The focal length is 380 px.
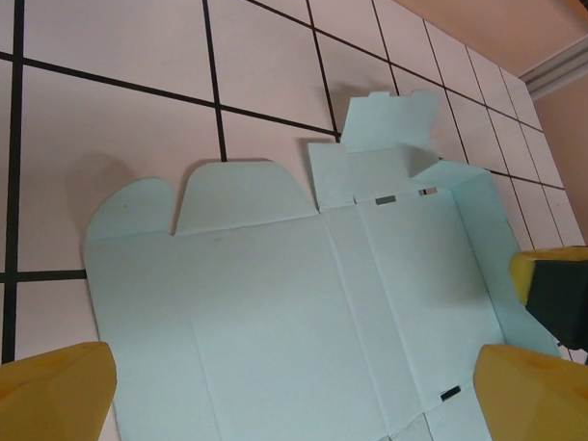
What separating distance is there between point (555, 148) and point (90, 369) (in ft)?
2.56

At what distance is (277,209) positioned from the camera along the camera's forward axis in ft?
0.77

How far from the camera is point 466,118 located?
0.45 m

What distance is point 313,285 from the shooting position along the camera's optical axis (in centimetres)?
23.2

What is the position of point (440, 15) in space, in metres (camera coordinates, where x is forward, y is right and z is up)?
(0.500, 0.191, 0.268)

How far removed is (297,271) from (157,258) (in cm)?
8.3

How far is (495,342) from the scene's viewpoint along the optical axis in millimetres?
332

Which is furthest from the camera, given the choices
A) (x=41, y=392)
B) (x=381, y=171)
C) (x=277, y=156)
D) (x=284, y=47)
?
(x=381, y=171)

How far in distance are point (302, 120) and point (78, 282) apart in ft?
0.59

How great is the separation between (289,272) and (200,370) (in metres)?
0.07

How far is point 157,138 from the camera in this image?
200 mm

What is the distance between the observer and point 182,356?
0.17 meters

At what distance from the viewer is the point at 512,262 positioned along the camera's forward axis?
281mm

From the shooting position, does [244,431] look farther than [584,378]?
Yes

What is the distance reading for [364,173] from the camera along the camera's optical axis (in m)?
0.30

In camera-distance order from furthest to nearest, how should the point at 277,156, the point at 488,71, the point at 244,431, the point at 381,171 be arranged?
the point at 488,71, the point at 381,171, the point at 277,156, the point at 244,431

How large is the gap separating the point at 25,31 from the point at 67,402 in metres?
0.18

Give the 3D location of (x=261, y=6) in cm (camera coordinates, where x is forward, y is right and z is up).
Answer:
(28.9, -2.5, 16.3)

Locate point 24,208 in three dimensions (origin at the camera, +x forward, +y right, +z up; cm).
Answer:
(15.4, -11.1, 0.5)

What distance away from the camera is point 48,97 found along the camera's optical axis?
0.17 metres

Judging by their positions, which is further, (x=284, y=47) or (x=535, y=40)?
(x=535, y=40)

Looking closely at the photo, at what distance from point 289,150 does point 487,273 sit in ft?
0.73

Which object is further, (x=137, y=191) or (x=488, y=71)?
(x=488, y=71)
